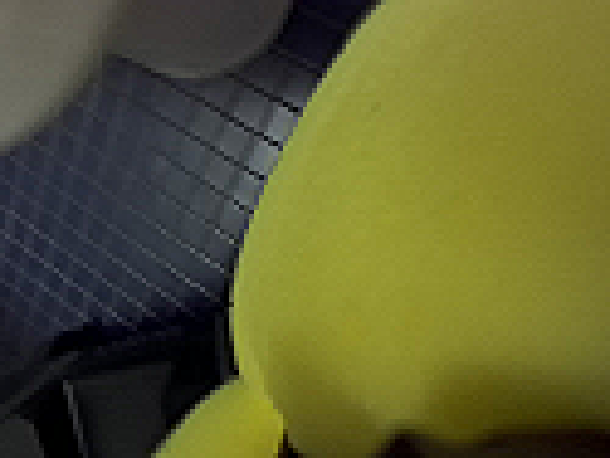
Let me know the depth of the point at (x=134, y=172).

about 65.5 cm

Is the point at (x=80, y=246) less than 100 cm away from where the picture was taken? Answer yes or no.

yes

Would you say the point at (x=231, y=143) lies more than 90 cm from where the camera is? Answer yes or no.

no

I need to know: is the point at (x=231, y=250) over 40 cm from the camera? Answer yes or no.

yes

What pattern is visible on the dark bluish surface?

A grid of thin lines

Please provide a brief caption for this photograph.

Blurry close-up of a large yellow object

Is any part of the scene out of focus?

Yes, parts of the scene are blurry.

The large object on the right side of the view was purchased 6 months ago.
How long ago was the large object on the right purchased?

6 months ago

